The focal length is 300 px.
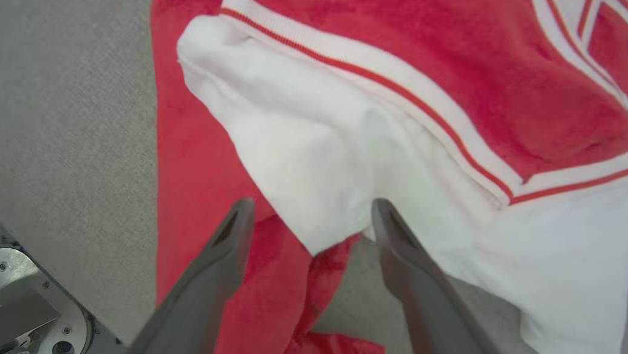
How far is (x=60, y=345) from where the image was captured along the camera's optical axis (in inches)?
13.84

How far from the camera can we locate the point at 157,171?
16.3cm

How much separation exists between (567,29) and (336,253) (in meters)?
0.147

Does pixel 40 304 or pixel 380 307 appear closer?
pixel 380 307

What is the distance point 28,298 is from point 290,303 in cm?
41.1

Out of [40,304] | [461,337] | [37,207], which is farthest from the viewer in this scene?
[40,304]

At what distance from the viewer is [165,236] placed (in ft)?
0.475

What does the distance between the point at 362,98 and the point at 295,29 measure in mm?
44

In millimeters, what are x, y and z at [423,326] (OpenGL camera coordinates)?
(25, -34, -67)

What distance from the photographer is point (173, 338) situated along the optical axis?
6.0cm

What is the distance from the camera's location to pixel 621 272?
0.434 feet

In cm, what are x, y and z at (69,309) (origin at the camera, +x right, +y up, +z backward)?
(-31.0, -16.7, -35.4)

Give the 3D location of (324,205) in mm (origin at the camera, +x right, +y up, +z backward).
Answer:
(4, -12, -129)

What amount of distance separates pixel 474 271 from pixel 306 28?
0.135m

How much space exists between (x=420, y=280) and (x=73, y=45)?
0.211m

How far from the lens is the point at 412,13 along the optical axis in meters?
0.131

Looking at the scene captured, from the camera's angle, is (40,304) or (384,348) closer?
(384,348)

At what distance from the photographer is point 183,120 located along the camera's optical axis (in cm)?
14.4

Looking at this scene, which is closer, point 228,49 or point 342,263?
point 228,49

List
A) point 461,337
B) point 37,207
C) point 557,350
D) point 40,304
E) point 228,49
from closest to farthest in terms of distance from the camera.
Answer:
point 461,337
point 228,49
point 557,350
point 37,207
point 40,304

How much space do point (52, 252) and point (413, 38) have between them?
9.06 inches

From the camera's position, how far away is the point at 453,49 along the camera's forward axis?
0.131 metres

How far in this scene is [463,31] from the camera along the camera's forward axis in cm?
12.8
